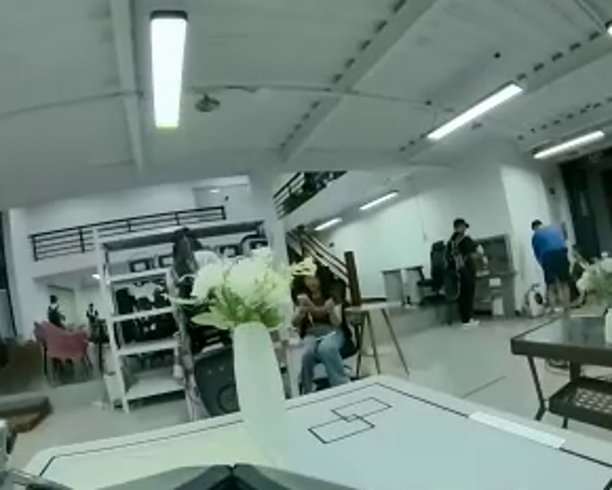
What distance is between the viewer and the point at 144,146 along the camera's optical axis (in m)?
3.101

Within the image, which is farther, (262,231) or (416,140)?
(416,140)

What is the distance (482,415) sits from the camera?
1.462 ft

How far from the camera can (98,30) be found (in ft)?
5.232

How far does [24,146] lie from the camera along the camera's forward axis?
2.282m

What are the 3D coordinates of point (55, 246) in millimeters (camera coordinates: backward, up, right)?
(-3364, 116, -3200)

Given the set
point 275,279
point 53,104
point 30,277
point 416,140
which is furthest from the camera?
point 416,140

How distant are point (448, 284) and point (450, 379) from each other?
7.237 feet

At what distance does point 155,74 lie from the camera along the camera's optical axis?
5.901 ft

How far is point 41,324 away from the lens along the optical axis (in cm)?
313.0

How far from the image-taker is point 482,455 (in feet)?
1.116

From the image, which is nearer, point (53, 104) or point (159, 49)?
point (159, 49)

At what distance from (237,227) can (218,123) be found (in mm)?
1150

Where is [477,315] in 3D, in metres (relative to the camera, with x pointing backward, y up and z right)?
(-4.481, -0.936, 2.537)

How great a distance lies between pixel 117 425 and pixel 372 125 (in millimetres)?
4185

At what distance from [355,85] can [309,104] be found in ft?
1.959

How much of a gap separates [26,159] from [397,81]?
3.738 metres

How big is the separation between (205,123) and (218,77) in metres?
0.696

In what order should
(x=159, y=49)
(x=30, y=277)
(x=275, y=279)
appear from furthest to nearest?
(x=30, y=277) → (x=159, y=49) → (x=275, y=279)

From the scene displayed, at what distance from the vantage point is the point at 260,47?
2.311 m

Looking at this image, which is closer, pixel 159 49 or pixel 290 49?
pixel 159 49

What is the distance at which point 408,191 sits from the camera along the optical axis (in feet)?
16.388

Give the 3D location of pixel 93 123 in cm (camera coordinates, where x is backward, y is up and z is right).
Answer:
(-244.9, 118.2, -182.4)
